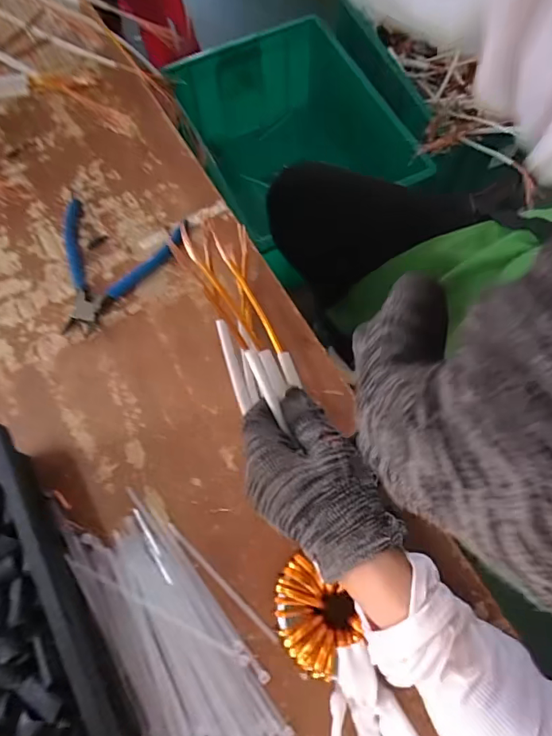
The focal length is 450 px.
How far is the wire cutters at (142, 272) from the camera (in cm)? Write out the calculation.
Opposite edges: (72, 197), (72, 327)
Real size ≈ 12.5 cm
Size in pixels = 327 - 197 = 130 px
Depth = focal length * real size / size in pixels = 450 * 12.5 / 130 = 43.3 cm
